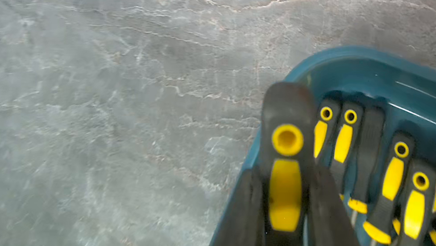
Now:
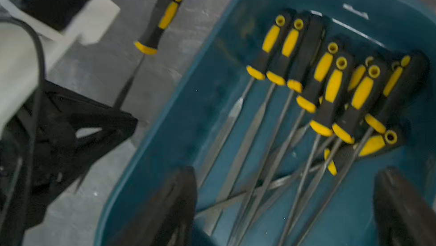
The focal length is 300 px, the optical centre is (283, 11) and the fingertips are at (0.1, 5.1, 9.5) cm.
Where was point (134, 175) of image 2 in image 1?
out of view
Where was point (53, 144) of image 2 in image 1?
out of view
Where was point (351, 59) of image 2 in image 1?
[433, 174]
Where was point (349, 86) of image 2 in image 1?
[434, 207]
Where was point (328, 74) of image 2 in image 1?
[401, 192]
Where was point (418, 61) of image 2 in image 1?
out of view
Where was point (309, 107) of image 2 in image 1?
[381, 238]
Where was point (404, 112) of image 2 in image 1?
out of view
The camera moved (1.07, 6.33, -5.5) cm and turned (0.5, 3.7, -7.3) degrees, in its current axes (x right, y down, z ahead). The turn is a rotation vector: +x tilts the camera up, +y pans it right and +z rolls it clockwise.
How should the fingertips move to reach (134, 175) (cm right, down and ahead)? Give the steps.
Match in image 1: out of view, so can't triangulate
Depth by eye ≈ 19.4 cm
Right of the camera ≈ -9.7 cm
Down from the camera ≈ 9.9 cm
From the fingertips = (right, down, depth) - fingertips = (-9.7, 9.9, 19.4) - (0.1, 5.1, 9.5) = (-9.8, 4.8, 9.9) cm
Is that point where the fingertips would close? no
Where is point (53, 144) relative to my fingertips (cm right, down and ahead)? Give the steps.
Match in image 1: out of view, so can't triangulate
Depth by eye ≈ 16.1 cm
Right of the camera ≈ -12.4 cm
Down from the camera ≈ 6.7 cm
From the fingertips = (right, down, depth) - fingertips = (-12.4, 6.7, 16.1) - (0.1, 5.1, 9.5) = (-12.5, 1.6, 6.6) cm
Is that point where the fingertips would close? no
